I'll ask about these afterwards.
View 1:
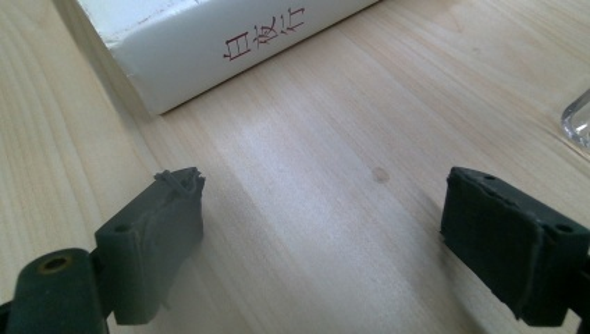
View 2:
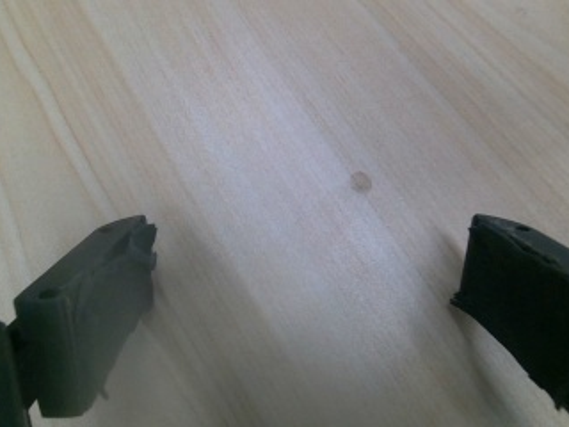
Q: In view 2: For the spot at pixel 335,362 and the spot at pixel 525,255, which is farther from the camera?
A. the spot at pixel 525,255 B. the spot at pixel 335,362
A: B
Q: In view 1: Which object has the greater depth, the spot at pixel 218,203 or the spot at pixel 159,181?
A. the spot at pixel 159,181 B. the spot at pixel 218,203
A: B
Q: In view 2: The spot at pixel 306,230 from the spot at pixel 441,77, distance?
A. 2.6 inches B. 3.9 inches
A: A
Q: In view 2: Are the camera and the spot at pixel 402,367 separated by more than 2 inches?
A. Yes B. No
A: A
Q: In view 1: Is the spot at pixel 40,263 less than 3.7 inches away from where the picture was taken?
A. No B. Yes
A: B
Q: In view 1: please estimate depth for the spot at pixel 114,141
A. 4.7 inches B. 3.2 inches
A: A
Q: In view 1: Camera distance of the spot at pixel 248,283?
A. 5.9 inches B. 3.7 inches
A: B
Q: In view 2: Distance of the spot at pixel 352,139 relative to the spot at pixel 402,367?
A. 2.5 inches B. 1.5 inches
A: A
